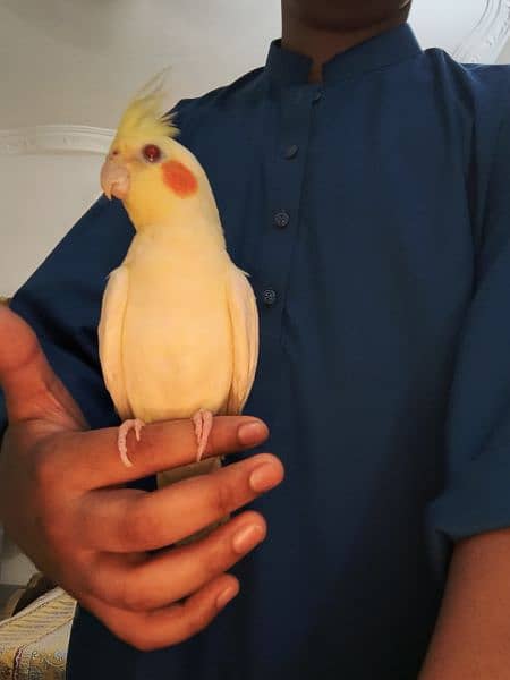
How far off is the shirt placket near (x=285, y=203) from whoever took this picture? A rough figure will do.

About 744 millimeters.

Tell me the distance from the viewpoint to the shirt collar near (x=345, y=60). A rough figure will do.

About 786 millimeters.

I'd like the distance from the camera to the spot at (x=268, y=340). A rough figure will do.

About 725 millimeters.

Roughly how far is the shirt placket near (x=285, y=203) from the shirt collar near (x=345, y=60) in the actual scene? A rough figure will do.

About 140 millimeters.

